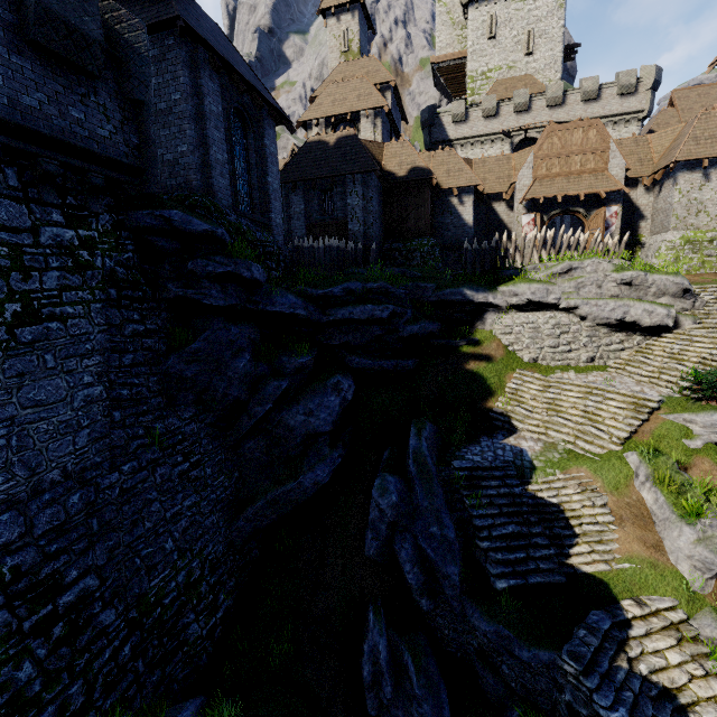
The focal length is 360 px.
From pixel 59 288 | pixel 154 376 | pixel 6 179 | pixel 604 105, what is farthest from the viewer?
pixel 604 105

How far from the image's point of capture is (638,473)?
11773mm

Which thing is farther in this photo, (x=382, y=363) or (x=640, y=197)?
(x=640, y=197)

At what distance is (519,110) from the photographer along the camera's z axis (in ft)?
117

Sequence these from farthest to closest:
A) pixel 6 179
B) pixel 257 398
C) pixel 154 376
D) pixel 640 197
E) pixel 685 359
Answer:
pixel 640 197, pixel 685 359, pixel 257 398, pixel 154 376, pixel 6 179

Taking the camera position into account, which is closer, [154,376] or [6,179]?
[6,179]

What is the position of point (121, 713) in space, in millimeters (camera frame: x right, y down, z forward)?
(-5169, 7735, 7820)

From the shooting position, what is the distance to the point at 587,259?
1780 centimetres

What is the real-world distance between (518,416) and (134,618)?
1489cm

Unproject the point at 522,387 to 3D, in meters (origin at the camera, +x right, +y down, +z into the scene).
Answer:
(7.77, 1.35, 16.97)

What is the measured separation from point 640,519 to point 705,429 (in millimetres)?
4042

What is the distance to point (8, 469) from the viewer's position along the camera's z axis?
22.9 ft

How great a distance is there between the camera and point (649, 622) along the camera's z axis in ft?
30.4

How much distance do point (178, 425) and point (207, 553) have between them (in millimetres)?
4194

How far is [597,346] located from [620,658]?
43.8 feet

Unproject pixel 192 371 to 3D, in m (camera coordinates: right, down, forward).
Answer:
(-5.05, 0.39, 10.89)

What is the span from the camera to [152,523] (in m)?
9.61

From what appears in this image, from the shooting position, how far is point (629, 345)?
17812mm

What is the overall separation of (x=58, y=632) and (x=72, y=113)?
10.8 m

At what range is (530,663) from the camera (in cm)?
905

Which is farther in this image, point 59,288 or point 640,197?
point 640,197

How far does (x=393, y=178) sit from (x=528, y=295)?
476 inches

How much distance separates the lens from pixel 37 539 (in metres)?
7.12
